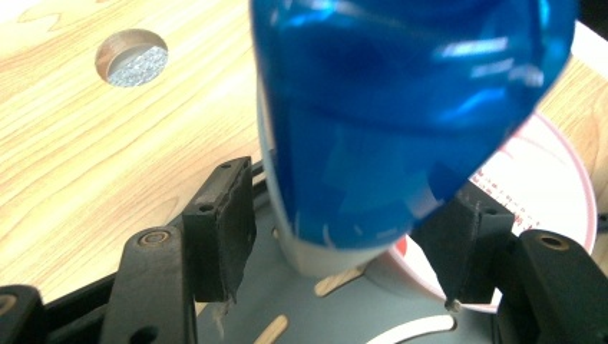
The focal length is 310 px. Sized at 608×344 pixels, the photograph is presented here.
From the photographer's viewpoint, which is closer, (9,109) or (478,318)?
(478,318)

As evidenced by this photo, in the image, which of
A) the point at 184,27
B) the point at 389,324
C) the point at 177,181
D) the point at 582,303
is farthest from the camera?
the point at 184,27

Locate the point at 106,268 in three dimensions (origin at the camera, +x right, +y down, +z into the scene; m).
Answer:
(-0.111, 0.054, 0.174)

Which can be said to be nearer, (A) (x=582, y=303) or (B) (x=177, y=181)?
(A) (x=582, y=303)

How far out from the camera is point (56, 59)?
21.5 cm

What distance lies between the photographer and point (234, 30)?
0.759 feet

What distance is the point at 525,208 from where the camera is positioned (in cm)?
12.3

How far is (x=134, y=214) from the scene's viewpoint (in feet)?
0.605

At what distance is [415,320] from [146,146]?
0.192 m

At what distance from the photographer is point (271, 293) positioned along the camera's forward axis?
174 mm

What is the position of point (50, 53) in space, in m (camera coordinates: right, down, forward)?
(-0.178, -0.084, 0.217)

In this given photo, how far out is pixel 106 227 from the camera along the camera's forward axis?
0.181 m

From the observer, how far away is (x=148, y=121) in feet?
0.670

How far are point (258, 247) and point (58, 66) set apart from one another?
18.8cm

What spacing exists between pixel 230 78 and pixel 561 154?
0.631 ft

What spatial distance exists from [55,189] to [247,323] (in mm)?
140

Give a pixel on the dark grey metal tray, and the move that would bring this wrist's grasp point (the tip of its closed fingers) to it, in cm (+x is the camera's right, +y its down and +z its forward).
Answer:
(359,318), offset (2.1, 7.4, 5.9)

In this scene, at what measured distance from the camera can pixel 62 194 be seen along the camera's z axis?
18.6cm
